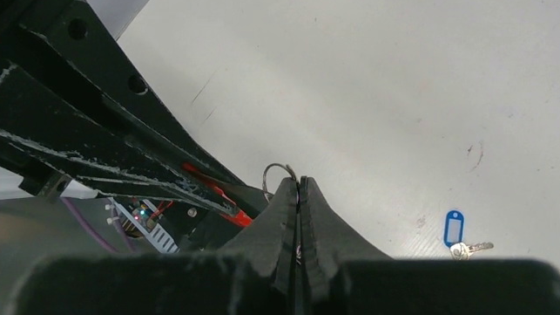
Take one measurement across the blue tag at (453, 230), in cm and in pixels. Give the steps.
True size ≈ 4.5 cm
Opposite edges: (452, 245), (455, 210)
Apparent size = √((455 - 452)² + (245 - 210)²) = 35 px
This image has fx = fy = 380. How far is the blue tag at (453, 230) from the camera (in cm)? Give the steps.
Distance from the camera = focal length × true size / apparent size = 380 × 4.5 / 35 = 48.9 cm
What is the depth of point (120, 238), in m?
0.595
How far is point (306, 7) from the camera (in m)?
0.606
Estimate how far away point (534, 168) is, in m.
0.481
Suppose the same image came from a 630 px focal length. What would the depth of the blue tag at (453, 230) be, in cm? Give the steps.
Distance from the camera = focal length × true size / apparent size = 630 × 4.5 / 35 = 81.0 cm
